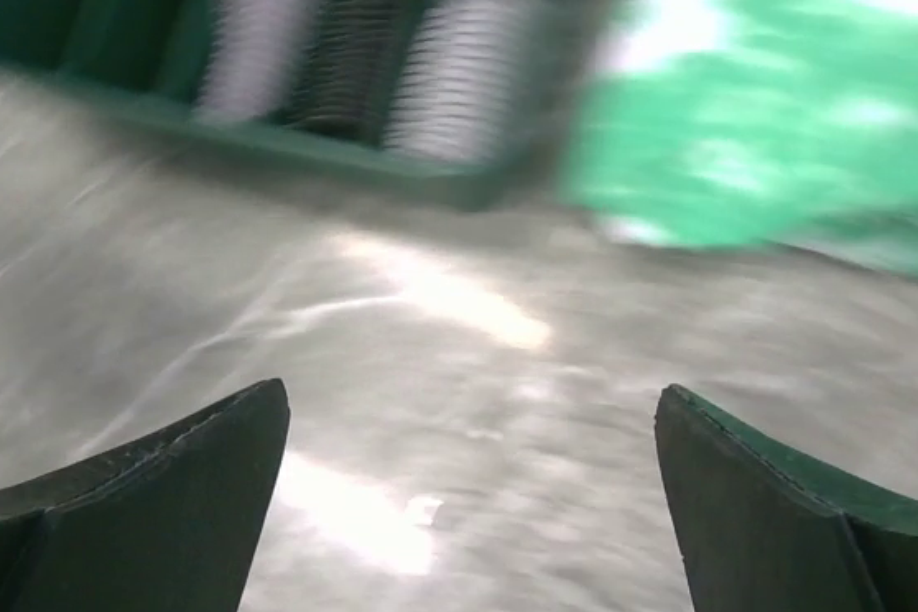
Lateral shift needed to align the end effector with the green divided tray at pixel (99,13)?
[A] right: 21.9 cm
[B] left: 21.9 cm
[B] left: 21.9 cm

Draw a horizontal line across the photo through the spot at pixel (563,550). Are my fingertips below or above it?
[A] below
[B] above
[B] above

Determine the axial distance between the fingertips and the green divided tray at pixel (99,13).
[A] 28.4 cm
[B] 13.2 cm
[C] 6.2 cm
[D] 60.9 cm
[A] 28.4 cm

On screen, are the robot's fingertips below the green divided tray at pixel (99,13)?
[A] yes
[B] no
[A] yes

